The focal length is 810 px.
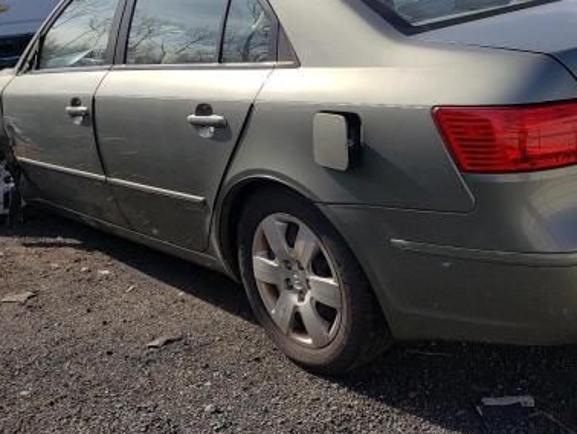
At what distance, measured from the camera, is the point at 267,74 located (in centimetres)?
291

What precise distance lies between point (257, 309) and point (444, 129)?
4.25 feet

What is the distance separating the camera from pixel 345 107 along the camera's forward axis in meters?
2.55

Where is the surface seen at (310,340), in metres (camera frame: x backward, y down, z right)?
(-3.03, 0.45, 0.08)

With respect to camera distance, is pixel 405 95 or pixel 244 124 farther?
pixel 244 124

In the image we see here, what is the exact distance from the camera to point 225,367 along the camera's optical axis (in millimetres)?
3240

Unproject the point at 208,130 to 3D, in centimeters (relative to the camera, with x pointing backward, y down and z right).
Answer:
(-311, -33, -31)

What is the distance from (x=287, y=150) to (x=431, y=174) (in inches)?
23.8

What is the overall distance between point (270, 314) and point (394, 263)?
81cm

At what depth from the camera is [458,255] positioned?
2.36m

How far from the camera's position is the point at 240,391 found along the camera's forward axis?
10.00ft

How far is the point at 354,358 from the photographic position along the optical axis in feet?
9.42

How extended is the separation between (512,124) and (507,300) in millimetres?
524

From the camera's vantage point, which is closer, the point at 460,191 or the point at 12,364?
the point at 460,191

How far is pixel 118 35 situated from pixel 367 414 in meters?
2.10

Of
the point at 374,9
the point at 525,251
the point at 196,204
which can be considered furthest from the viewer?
the point at 196,204

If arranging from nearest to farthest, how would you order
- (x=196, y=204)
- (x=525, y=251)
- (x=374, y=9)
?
1. (x=525, y=251)
2. (x=374, y=9)
3. (x=196, y=204)

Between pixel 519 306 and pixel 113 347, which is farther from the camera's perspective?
pixel 113 347

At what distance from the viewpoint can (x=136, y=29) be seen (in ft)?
12.1

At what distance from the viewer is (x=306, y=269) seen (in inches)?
115

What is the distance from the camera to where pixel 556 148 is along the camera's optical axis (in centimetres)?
217

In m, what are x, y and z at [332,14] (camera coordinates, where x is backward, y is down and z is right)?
(-2.74, -0.70, 0.15)

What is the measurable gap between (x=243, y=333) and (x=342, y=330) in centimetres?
76
